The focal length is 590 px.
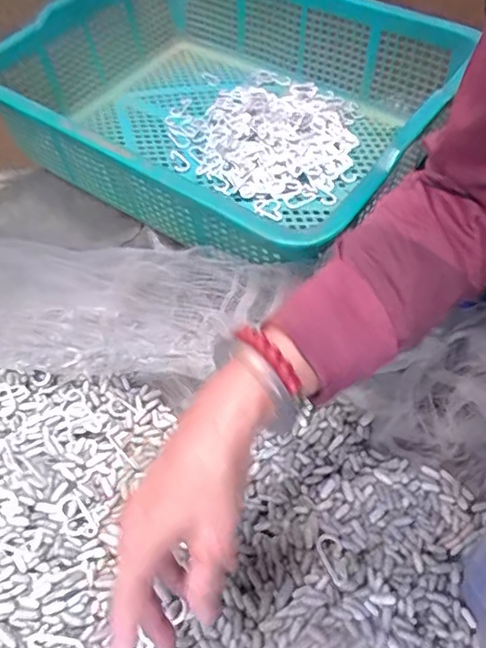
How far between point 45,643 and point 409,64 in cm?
68.8

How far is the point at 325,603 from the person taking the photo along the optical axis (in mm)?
397

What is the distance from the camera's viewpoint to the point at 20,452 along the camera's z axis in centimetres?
44.8

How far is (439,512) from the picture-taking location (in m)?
0.47

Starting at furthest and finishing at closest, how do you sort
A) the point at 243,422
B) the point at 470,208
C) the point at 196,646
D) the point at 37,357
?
the point at 37,357
the point at 196,646
the point at 470,208
the point at 243,422

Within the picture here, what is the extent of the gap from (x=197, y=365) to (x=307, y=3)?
0.53 meters

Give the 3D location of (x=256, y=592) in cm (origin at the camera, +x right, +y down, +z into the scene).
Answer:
(0.9, 18.0, 40.4)

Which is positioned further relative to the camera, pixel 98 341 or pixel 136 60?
pixel 136 60

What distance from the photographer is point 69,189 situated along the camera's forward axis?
2.245ft

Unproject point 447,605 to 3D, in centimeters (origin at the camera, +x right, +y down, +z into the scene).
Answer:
(14.1, 19.4, 41.9)

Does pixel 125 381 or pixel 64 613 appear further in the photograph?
pixel 125 381

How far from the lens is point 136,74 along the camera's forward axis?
2.749ft

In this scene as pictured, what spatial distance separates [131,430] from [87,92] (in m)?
0.51

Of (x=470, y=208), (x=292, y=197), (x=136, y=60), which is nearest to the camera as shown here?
(x=470, y=208)

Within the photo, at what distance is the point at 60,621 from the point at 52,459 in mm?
112

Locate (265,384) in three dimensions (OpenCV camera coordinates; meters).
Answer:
(0.012, 0.031, 0.309)

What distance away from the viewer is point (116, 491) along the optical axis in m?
0.46

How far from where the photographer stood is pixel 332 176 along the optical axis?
0.68 metres

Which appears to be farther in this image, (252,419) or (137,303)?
(137,303)

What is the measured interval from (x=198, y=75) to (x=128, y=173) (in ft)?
0.99

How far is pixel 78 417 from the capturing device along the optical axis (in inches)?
19.25

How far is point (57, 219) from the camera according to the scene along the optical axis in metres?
0.67

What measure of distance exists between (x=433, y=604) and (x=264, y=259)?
0.990 feet
